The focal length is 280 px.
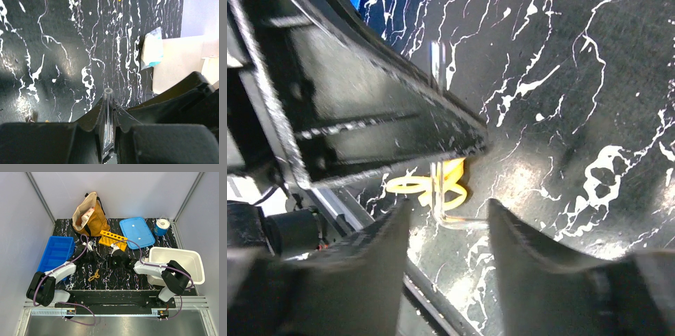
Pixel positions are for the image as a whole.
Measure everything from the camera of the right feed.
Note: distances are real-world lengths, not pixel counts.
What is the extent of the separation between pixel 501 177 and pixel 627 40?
128 millimetres

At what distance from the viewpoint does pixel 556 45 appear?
0.654 feet

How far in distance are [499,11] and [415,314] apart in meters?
0.31

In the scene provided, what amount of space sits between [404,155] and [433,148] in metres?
0.01

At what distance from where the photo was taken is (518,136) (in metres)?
0.22

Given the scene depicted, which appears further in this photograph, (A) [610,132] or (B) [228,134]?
(A) [610,132]

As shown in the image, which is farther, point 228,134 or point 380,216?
point 380,216

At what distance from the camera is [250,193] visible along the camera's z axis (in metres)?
0.10

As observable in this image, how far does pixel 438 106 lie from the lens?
10.9cm

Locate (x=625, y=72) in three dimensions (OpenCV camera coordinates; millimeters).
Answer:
(111, -64, 175)

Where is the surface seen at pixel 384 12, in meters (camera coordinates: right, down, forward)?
(-0.077, -0.177, 0.303)

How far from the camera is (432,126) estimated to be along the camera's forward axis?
113 mm

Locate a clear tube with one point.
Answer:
(437, 204)

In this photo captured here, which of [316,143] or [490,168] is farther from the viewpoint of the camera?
[490,168]

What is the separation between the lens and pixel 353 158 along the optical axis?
4.58 inches

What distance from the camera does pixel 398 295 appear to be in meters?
0.11

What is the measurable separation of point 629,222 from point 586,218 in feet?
0.09

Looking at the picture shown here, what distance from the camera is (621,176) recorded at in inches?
7.10
